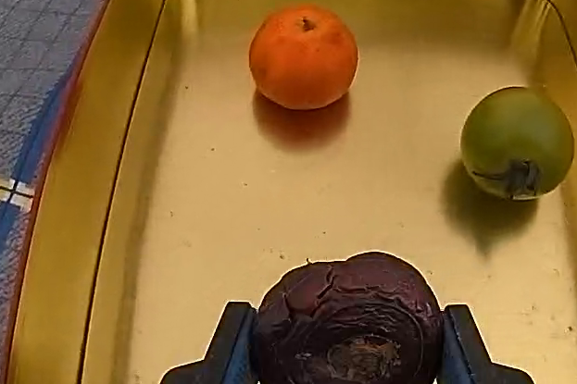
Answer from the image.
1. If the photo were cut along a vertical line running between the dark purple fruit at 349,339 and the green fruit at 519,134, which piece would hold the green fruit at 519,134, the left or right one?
right
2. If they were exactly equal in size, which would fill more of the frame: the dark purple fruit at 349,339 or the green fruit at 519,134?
the dark purple fruit
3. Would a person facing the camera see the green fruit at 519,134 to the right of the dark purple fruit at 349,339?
no
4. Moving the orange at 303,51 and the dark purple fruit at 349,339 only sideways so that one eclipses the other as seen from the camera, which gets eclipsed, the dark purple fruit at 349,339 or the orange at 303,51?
the orange
